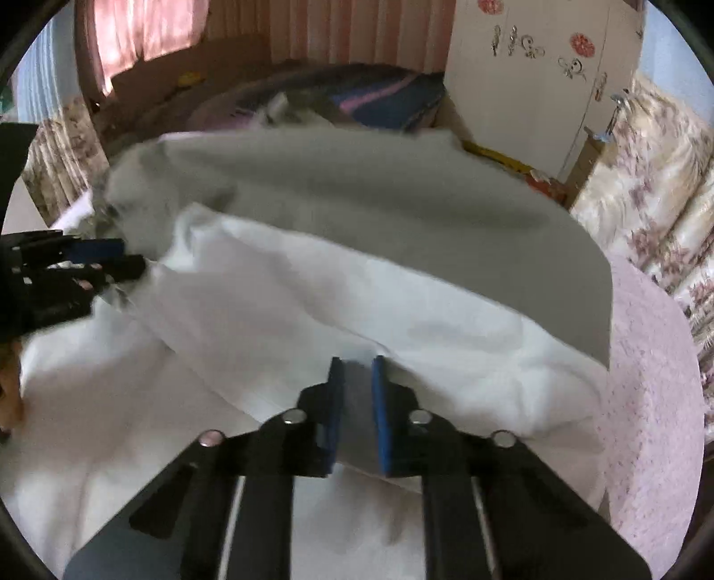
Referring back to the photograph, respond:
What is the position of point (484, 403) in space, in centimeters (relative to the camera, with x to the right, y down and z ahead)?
(5.8, 5.1, 10.9)

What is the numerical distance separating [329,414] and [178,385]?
0.089 m

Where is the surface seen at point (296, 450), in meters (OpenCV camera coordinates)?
(-0.018, 0.046, 0.069)

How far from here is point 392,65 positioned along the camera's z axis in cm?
210.7

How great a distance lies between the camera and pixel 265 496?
0.047 m

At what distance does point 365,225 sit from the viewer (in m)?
0.150

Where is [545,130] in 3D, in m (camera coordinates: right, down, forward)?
(1.528, -1.326, 1.551)

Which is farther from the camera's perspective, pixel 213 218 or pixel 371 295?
pixel 213 218

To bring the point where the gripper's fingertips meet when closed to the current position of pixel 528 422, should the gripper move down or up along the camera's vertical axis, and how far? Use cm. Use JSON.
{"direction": "down", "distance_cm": 2.3}

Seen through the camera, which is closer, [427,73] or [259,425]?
[259,425]

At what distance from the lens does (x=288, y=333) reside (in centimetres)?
13.2

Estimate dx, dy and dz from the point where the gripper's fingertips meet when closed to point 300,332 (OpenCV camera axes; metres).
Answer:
(-0.029, -0.017, 0.003)

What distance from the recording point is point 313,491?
94 mm

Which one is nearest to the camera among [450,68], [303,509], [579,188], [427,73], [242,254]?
[303,509]

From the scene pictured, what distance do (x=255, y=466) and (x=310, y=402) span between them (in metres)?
0.034

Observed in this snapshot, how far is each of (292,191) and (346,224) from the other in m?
0.045

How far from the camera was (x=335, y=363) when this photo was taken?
11.1 centimetres

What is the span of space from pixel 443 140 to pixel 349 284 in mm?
184

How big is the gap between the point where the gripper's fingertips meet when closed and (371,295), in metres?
0.036

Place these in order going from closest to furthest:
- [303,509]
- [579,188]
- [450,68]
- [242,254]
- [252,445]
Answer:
[252,445]
[303,509]
[242,254]
[579,188]
[450,68]

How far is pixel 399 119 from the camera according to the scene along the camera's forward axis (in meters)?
0.975

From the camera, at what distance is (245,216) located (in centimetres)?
16.0

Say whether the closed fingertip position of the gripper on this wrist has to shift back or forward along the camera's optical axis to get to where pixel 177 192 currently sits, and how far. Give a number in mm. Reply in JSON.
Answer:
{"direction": "forward", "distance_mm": 40}

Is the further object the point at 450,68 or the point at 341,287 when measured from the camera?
the point at 450,68

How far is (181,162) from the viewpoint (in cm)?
17.7

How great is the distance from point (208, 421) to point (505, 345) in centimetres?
14.6

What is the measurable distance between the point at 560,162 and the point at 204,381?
2.648m
